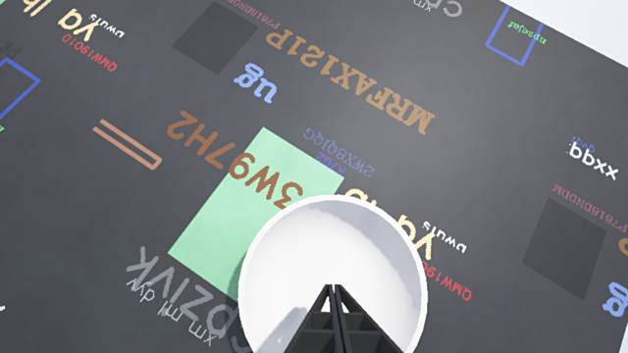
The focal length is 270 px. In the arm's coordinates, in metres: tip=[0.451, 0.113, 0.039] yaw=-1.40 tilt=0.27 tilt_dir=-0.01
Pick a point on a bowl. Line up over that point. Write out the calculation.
Bowl: pixel (331, 255)
Where the gripper would land: (326, 280)
Offset right in the picture ≈ 0.003 m
Offset up in the picture ≈ 0.015 m
Picture right, in the arm's axes = (cos(yaw), sin(yaw)) = (cos(-1.40), sin(-1.40)) = (0.170, -0.985)
Picture up, in the arm's axes = (-sin(yaw), cos(yaw)) = (0.985, 0.170)
Move = offset right × picture right + offset up × picture up = 0.003 × (0.170, -0.985) + 0.015 × (0.985, 0.170) = (0.015, 0.000) m
Target = tip + move = (0.451, 0.113) + (0.015, 0.000) = (0.466, 0.113) m
Length of the move = √(0.015² + 0.000²) = 0.015 m
Lined up to begin with (within 0.02 m)? 0.015 < 0.02, so yes
